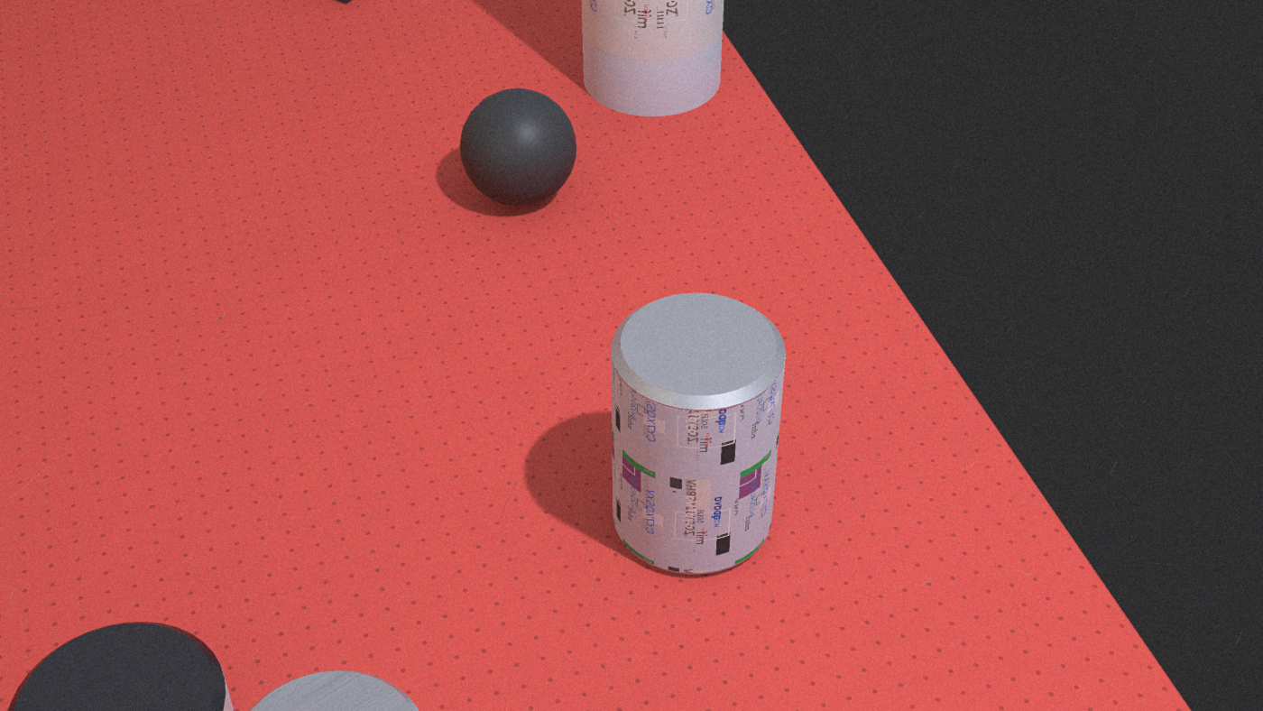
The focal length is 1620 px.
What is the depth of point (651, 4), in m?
0.961
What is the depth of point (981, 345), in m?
2.283
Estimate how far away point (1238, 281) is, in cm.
239.0
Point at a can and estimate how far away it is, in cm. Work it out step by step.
Pixel: (695, 430)
Edges: (698, 293), (698, 573)
Apparent span = 573 − 293 = 280 px
Actual span ≈ 12.6 cm
Distance from the camera = focal length × actual span / apparent span = 1620 × 12.6 / 280 = 72.9 cm
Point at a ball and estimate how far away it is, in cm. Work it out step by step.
Pixel: (518, 147)
Edges: (518, 88), (518, 205)
Apparent span = 205 − 88 = 117 px
Actual span ≈ 6.5 cm
Distance from the camera = focal length × actual span / apparent span = 1620 × 6.5 / 117 = 90.0 cm
